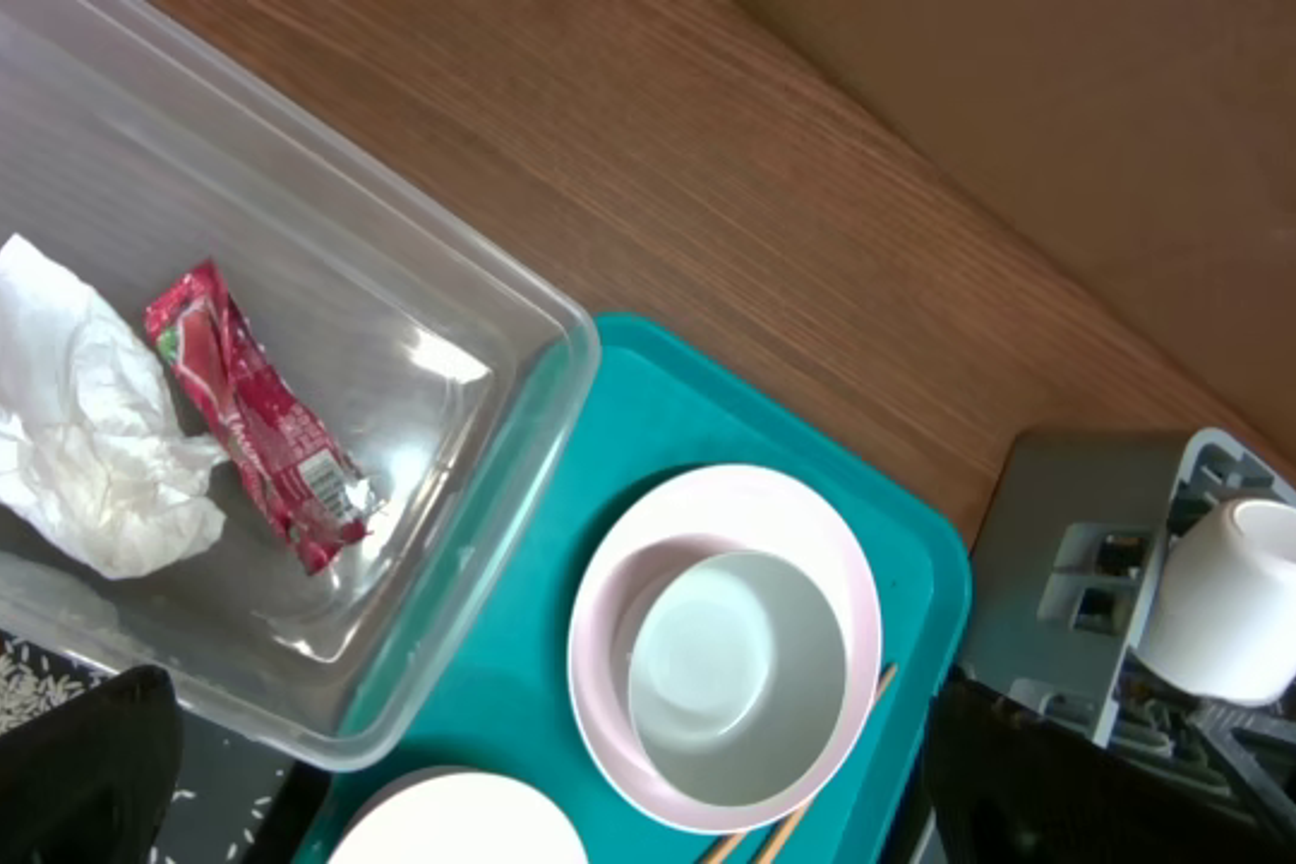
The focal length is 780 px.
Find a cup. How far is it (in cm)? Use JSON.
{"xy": [1234, 622], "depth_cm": 36.4}
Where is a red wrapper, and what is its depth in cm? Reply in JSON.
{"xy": [306, 483], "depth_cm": 33.8}
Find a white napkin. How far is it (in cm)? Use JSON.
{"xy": [39, 421], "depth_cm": 28.4}
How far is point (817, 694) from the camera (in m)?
0.402
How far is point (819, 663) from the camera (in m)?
0.405
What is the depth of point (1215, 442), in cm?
40.9
